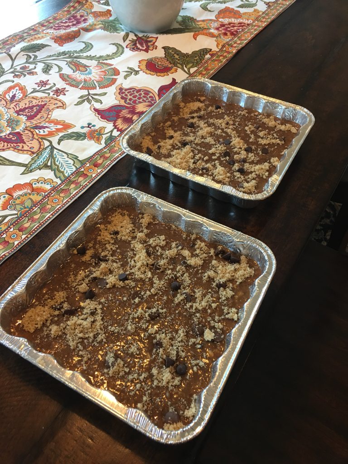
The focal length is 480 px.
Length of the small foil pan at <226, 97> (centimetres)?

about 24.0cm

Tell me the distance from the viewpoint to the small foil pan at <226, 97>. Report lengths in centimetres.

about 67.4cm

